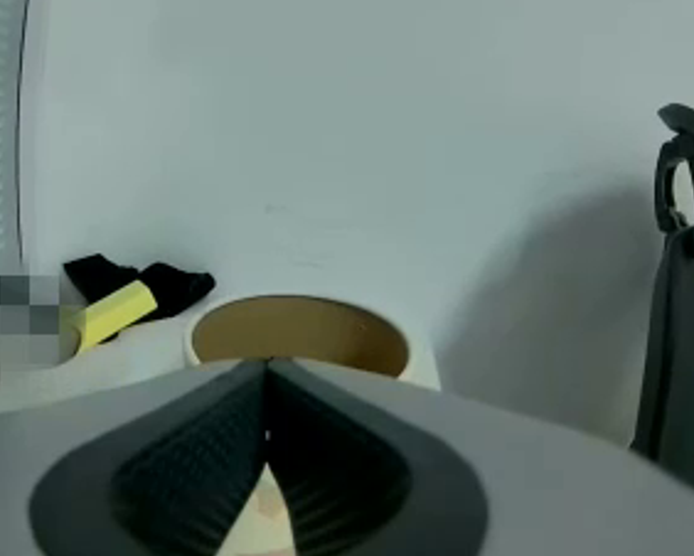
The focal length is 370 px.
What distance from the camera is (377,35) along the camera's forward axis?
544mm

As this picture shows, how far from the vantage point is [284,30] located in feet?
1.806

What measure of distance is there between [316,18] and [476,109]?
32.1 centimetres

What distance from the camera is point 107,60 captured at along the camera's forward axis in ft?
1.563

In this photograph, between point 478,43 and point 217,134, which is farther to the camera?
point 217,134

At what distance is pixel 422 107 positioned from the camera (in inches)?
22.88

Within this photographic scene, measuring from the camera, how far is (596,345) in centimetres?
69.7

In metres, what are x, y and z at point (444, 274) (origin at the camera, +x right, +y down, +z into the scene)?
(0.172, -0.003, 0.676)

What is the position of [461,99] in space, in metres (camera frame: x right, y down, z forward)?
(0.202, -0.286, 0.572)

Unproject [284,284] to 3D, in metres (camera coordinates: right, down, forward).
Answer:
(-0.118, 0.014, 0.714)

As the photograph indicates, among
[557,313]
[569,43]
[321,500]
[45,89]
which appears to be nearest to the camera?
[321,500]

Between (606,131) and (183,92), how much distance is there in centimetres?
78.3

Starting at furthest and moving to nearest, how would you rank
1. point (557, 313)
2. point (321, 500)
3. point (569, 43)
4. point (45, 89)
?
point (557, 313)
point (569, 43)
point (45, 89)
point (321, 500)

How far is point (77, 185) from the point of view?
0.494 m

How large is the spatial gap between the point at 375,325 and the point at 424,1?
53.7cm

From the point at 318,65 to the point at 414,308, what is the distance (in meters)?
0.470

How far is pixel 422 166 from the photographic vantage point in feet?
2.018

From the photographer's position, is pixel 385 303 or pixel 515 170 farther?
pixel 385 303

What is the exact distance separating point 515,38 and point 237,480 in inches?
27.37

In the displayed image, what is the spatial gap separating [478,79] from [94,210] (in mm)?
704

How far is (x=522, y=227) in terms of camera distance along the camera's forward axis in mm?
635

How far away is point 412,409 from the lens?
0.089 metres

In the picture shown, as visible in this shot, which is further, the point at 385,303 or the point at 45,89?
the point at 385,303
